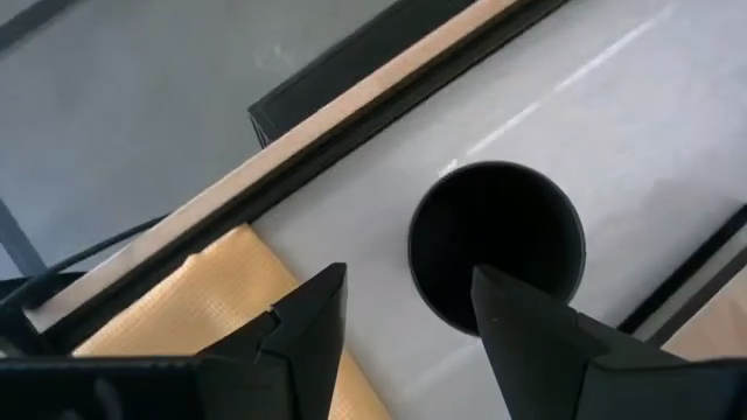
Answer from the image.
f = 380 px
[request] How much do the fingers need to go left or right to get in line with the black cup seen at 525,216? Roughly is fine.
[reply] 7 centimetres right.
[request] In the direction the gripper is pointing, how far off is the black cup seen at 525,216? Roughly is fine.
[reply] Around 10 centimetres to go.
